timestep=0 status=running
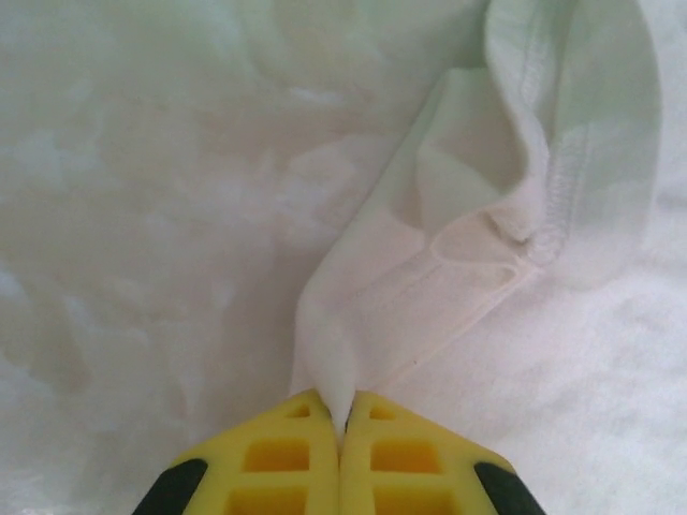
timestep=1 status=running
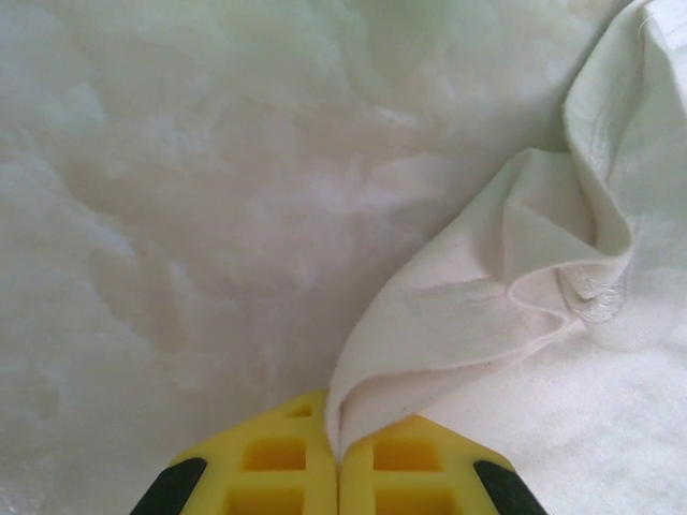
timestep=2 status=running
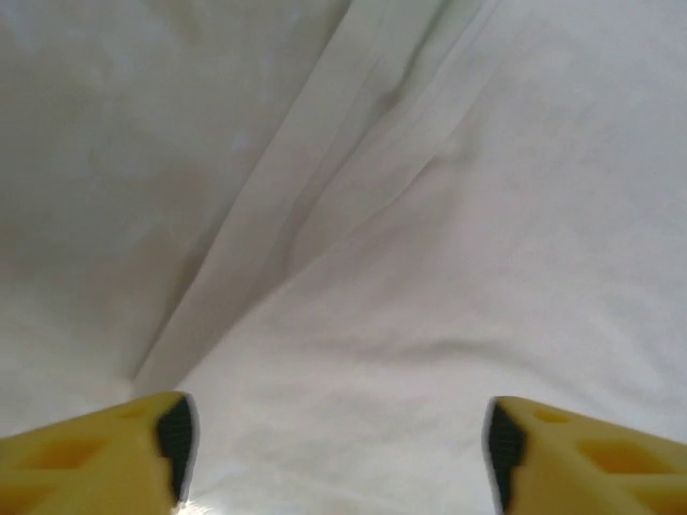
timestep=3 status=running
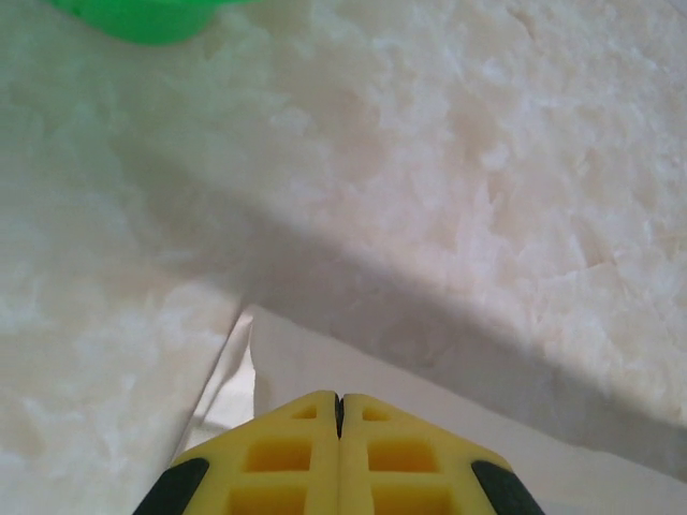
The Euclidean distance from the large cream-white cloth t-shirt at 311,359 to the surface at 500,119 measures 19.2 cm.
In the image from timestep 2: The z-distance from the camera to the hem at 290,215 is 15.4 cm.
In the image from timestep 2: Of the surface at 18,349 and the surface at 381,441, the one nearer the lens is the surface at 18,349.
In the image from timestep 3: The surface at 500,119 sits 26.8 cm from the camera.
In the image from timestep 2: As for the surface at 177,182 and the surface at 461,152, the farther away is the surface at 461,152.
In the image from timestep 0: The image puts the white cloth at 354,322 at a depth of 10.3 cm.
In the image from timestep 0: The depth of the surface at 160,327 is 9.8 cm.
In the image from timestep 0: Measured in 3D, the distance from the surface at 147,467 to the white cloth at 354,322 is 5.8 cm.
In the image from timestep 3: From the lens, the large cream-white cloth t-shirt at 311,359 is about 20.2 cm away.
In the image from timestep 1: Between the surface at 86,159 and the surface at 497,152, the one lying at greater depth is the surface at 497,152.
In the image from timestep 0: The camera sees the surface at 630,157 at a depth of 11.9 cm.
